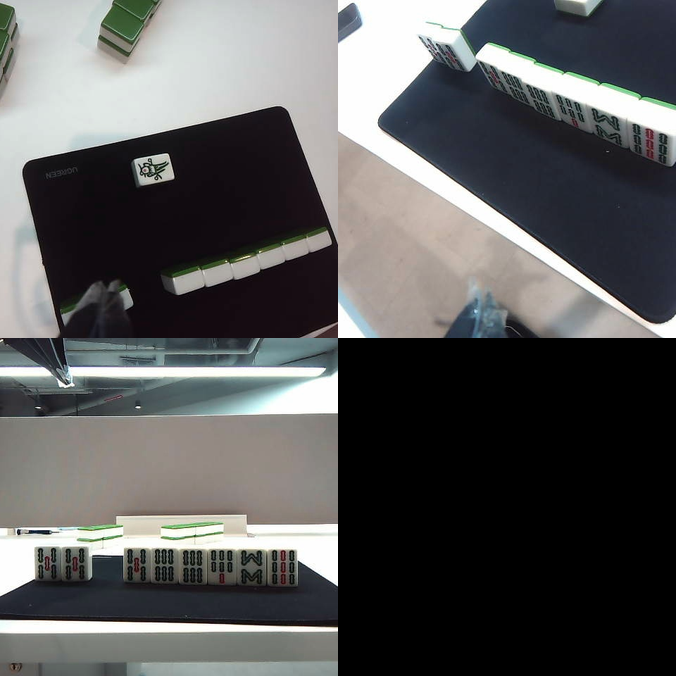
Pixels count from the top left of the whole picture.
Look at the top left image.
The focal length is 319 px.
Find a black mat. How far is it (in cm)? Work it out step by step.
Location: (255, 161)
Opposite edges: (46, 275), (326, 213)
Apparent span = √((326 - 46)² + (275 - 213)²) = 287 px
Physical span ≈ 36.6 cm
Depth = focal length × physical span / apparent span = 319 × 36.6 / 287 = 40.7 cm
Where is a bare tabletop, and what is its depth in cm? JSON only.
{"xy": [219, 64], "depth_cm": 45.3}
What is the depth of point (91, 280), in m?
0.352
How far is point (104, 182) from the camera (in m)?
0.378
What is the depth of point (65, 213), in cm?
36.1
